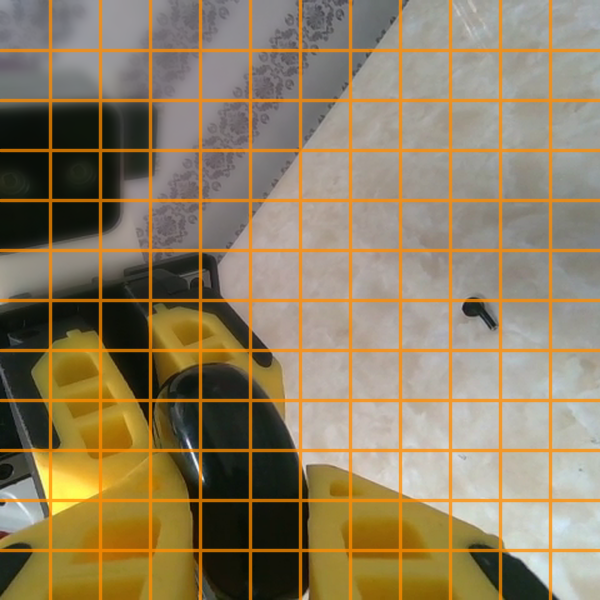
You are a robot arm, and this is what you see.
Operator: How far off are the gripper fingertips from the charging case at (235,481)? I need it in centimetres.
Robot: 1.8 centimeters.
